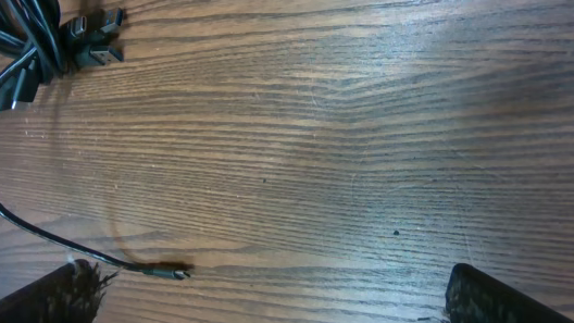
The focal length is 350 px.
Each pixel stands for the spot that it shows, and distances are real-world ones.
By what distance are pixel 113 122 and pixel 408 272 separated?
19.5 centimetres

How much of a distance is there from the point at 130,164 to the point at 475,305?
209 millimetres

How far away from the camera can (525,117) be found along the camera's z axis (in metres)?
0.13

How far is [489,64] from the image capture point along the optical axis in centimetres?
13.2

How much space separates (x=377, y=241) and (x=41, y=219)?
28.3cm

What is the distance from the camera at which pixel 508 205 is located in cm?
14.4

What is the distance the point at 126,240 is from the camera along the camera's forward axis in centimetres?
25.5

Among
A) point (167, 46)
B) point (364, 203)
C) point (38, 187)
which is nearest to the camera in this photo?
point (364, 203)

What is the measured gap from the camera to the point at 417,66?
0.467 ft

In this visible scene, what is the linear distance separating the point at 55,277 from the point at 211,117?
0.413 ft

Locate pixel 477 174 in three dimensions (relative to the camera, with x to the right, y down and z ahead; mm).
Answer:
(78, 5, 145)

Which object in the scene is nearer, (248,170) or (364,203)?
(364,203)

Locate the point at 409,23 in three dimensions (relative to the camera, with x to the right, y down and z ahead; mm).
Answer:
(48, -55, 139)

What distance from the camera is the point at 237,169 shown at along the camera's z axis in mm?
194

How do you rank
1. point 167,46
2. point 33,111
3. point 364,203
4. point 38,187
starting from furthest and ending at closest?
point 38,187
point 33,111
point 167,46
point 364,203

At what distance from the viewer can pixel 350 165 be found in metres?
0.17

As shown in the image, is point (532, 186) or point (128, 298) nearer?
point (532, 186)

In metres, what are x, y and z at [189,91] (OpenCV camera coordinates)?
(-0.054, -0.039, 0.193)

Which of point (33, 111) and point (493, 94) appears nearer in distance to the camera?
point (493, 94)

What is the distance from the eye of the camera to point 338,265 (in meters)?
0.19

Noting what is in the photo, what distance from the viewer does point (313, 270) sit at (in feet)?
0.63

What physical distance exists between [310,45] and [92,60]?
0.460 ft
